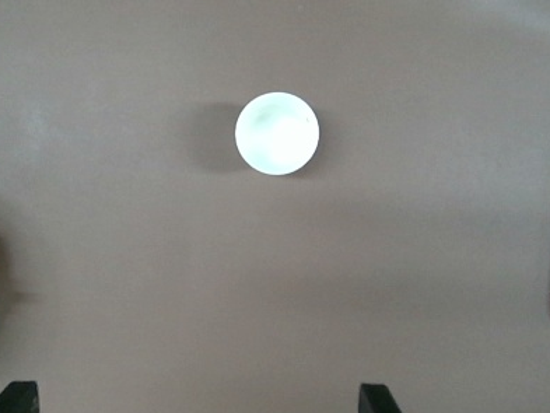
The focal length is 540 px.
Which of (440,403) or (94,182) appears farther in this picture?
(440,403)

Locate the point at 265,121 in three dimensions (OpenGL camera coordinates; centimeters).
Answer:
(-1.0, 8.3, -53.1)

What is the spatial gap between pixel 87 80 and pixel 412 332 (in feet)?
1.481

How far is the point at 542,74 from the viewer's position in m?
0.617

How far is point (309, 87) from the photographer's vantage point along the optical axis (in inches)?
23.28

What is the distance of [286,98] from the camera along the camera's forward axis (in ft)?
1.702

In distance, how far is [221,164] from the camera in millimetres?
586

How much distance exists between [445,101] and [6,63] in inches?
18.73

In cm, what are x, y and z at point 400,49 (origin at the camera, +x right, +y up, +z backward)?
(13.5, 17.0, -59.9)

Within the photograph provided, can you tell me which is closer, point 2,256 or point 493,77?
point 2,256

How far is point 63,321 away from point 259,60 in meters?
0.355

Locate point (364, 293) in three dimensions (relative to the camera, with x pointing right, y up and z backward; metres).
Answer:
(0.098, -0.096, -0.612)

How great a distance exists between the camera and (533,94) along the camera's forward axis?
24.33 inches

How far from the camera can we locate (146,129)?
575mm

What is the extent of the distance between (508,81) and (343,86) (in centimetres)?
18.3

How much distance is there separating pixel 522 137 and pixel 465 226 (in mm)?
116

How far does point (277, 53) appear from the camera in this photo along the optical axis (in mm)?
585

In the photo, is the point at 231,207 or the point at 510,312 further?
the point at 510,312

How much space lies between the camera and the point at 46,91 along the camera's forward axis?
0.561 metres

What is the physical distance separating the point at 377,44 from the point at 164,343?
0.401 m

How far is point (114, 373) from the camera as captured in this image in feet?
1.927
